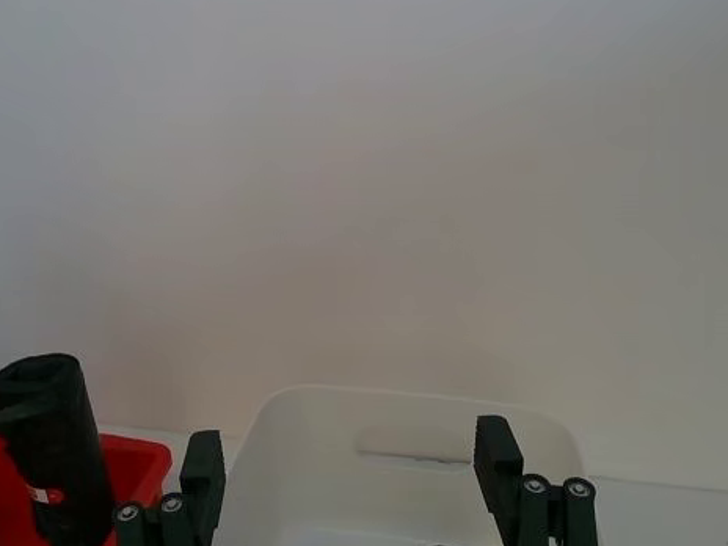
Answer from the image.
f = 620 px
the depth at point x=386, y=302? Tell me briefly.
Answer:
Relative to the camera, point x=386, y=302 sits at a depth of 45.4 centimetres.
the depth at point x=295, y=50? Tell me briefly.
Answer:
Relative to the camera, point x=295, y=50 sits at a depth of 38.2 centimetres.
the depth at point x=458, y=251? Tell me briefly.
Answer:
Relative to the camera, point x=458, y=251 sits at a depth of 42.9 centimetres.
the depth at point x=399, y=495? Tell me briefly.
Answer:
Relative to the camera, point x=399, y=495 sits at a depth of 42.6 centimetres.
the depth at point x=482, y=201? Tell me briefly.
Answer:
Relative to the camera, point x=482, y=201 sits at a depth of 41.1 centimetres.
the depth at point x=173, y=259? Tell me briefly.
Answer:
Relative to the camera, point x=173, y=259 sits at a depth of 46.0 centimetres.
